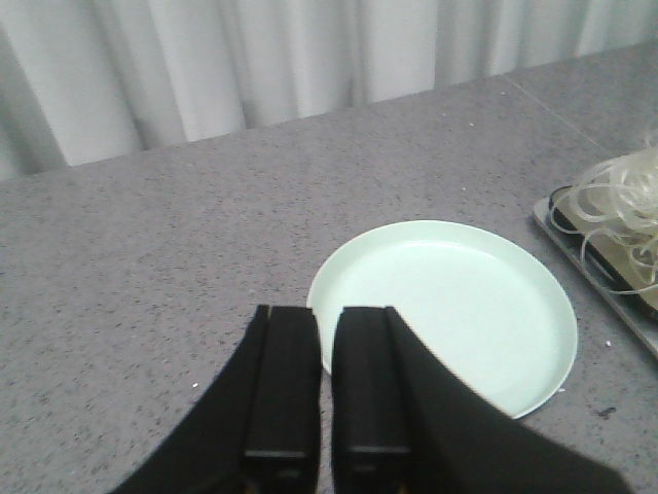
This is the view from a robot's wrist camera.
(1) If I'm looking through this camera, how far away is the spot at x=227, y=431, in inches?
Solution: approx. 2.8 inches
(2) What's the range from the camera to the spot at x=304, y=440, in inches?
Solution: approx. 2.9 inches
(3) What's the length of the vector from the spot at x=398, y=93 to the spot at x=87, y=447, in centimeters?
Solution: approx. 51.1 centimeters
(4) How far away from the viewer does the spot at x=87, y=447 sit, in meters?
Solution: approx. 0.319 meters
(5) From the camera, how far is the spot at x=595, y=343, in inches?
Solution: approx. 13.6 inches
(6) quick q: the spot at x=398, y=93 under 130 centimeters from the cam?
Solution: yes
